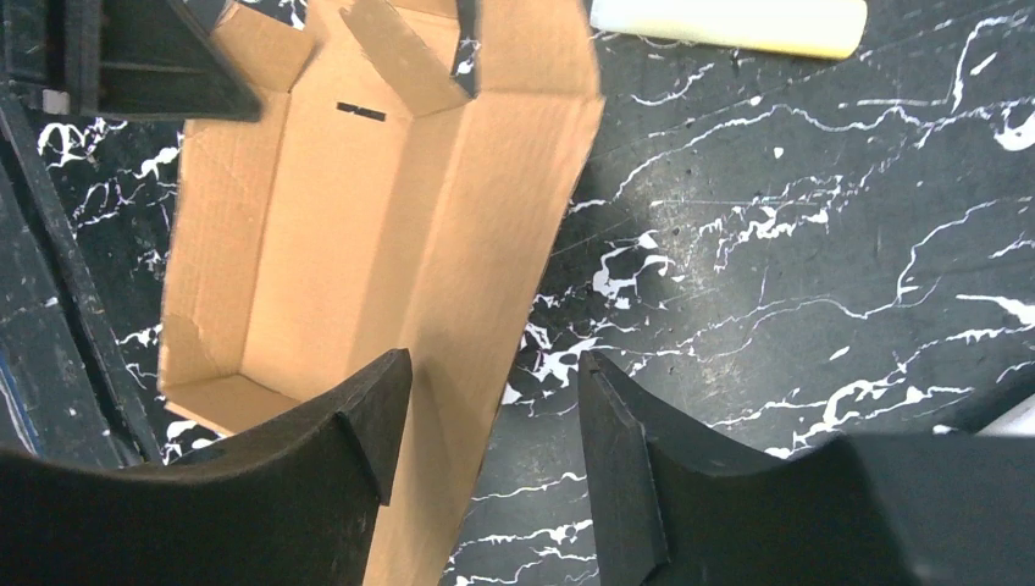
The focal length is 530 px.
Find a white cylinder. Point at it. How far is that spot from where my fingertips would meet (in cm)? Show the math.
Where the fingertips would meet: pixel (490, 361), depth ≈ 14.9 cm
White cylinder: pixel (800, 27), depth ≈ 23.0 cm
Ahead = object depth - fingertip depth = 23.0 - 14.9 = 8.1 cm
Right of the fingertips ≈ 13.1 cm
Down from the fingertips ≈ -13.6 cm
Straight-line distance = √(ahead² + right² + down²) = √(8.1² + 13.1² + (-13.6)²) = 20.5 cm
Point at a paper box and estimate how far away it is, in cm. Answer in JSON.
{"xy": [371, 210], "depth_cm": 29.7}
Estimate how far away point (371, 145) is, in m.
0.292
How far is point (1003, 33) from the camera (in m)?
0.228
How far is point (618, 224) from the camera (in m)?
0.272
